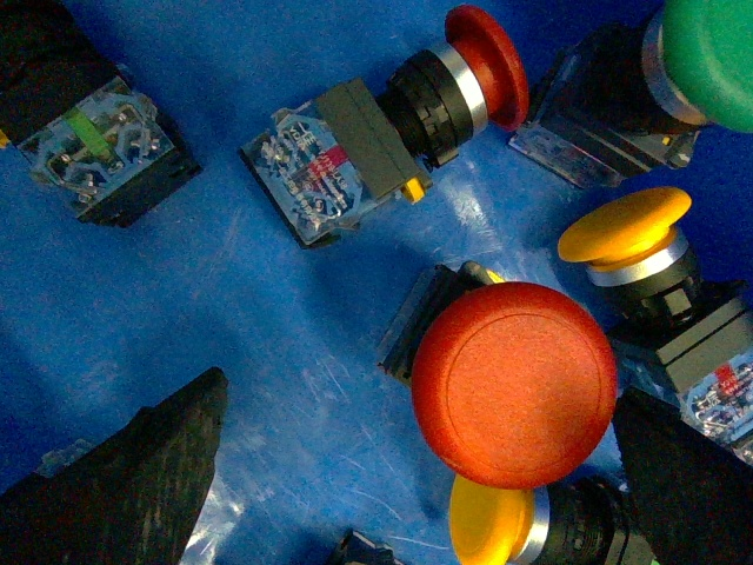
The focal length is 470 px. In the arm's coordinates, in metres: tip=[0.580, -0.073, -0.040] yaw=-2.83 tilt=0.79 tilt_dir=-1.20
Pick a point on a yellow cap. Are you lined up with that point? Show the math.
Yellow cap: pixel (490, 518)
Where the gripper would land if it went straight down: (416, 387)
Gap right in the image ≈ 0.022 m
Gap up in the image ≈ -0.033 m
Image right, in the arm's axes = (cos(yaw), sin(yaw)) = (cos(-2.83), sin(-2.83)) = (-0.952, -0.307)
Image up, in the arm's axes = (-sin(yaw), cos(yaw)) = (0.307, -0.952)
Move = gap right * image right + gap up * image up = 0.022 * (-0.952, -0.307) + (-0.033) * (0.307, -0.952) = (-0.031, 0.025) m
Target = tip + move = (0.580, -0.073) + (-0.031, 0.025) = (0.549, -0.048) m
Distance to move = sqrt((-0.031)^2 + 0.025^2) = 0.040 m
Lined up (within 0.02 m)? 0.040 >= 0.02, so no
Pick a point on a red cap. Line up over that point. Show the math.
Red cap: pixel (513, 385)
Where the gripper would land if it went straight down: (416, 387)
Gap right in the image ≈ 0.016 m
Gap up in the image ≈ -0.001 m
Image right, in the arm's axes = (cos(yaw), sin(yaw)) = (cos(-2.83), sin(-2.83)) = (-0.952, -0.307)
Image up, in the arm's axes = (-sin(yaw), cos(yaw)) = (0.307, -0.952)
Move = gap right * image right + gap up * image up = 0.016 * (-0.952, -0.307) + (-0.001) * (0.307, -0.952) = (-0.016, -0.004) m
Target = tip + move = (0.580, -0.073) + (-0.016, -0.004) = (0.564, -0.077) m
Distance to move = sqrt((-0.016)^2 + (-0.004)^2) = 0.016 m
Already lined up (within 0.02 m)? 0.016 < 0.02, so yes
